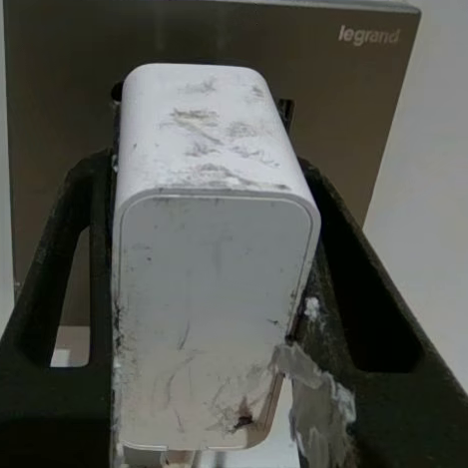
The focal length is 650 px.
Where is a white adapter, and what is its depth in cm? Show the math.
Location: (211, 251)
Edges: (111, 259), (311, 266)
Apparent size = √((311 − 111)² + (266 − 259)²) = 200 px
Actual size ≈ 3.0 cm
Distance from the camera = focal length × actual size / apparent size = 650 × 3.0 / 200 = 9.8 cm
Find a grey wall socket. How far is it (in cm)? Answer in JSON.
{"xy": [57, 64], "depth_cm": 13.6}
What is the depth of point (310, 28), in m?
0.132
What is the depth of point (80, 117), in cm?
14.2
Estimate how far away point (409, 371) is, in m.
0.079
